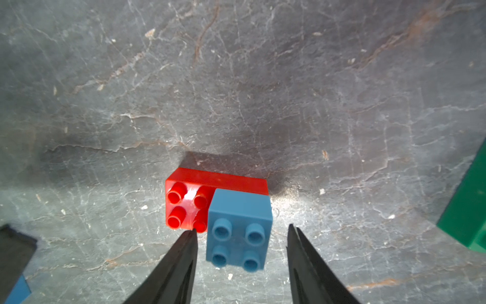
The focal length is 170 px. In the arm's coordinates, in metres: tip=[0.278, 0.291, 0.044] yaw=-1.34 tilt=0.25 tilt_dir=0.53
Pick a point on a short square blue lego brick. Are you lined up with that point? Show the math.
Short square blue lego brick: pixel (240, 219)
Going straight down, the gripper lands at: (240, 244)
Gap right in the image ≈ 0.000 m
Gap up in the image ≈ 0.018 m
Image right, in the arm's axes = (cos(yaw), sin(yaw)) = (cos(-1.34), sin(-1.34)) = (0.229, -0.973)
Image up, in the arm's axes = (-sin(yaw), cos(yaw)) = (0.973, 0.229)
Move = gap right × image right + gap up × image up = 0.000 × (0.229, -0.973) + 0.018 × (0.973, 0.229) = (0.018, 0.004) m
New position = tip + move = (0.278, 0.291) + (0.018, 0.004) = (0.296, 0.295) m
Length of the move = √(0.018² + 0.004²) = 0.018 m
Lined up (within 0.02 m)? 0.018 < 0.02, so yes
